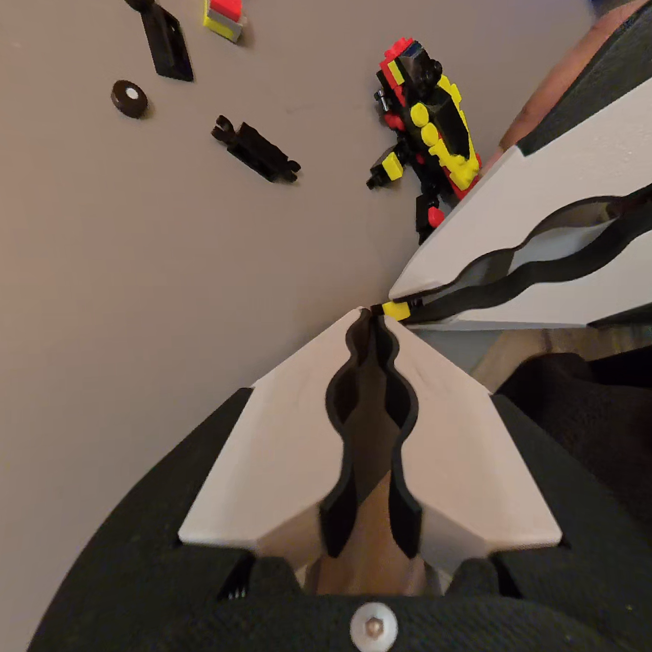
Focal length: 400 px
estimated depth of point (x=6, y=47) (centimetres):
10.7
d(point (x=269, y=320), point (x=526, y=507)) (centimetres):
9.5
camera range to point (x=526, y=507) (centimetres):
6.3
